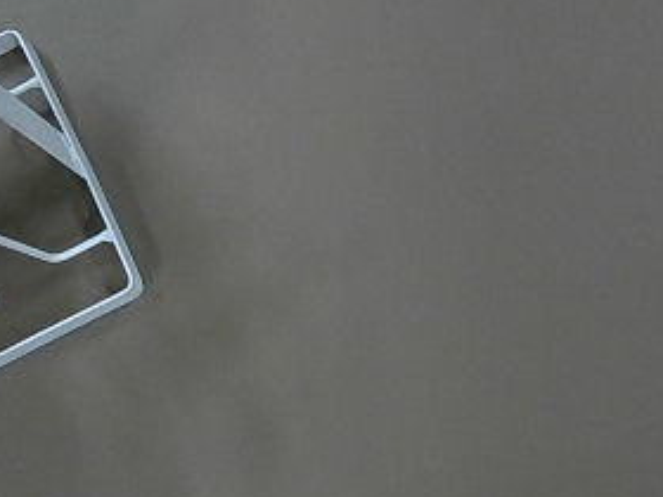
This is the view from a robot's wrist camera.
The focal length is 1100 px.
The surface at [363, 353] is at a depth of 45cm.
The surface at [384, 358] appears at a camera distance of 45cm.
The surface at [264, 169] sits 47cm from the camera.
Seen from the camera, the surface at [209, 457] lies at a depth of 45cm.
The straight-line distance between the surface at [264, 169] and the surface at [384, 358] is 10cm.
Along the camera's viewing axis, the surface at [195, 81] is 49cm out.
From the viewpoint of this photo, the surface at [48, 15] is 50cm away.
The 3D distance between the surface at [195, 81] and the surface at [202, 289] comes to 9cm.
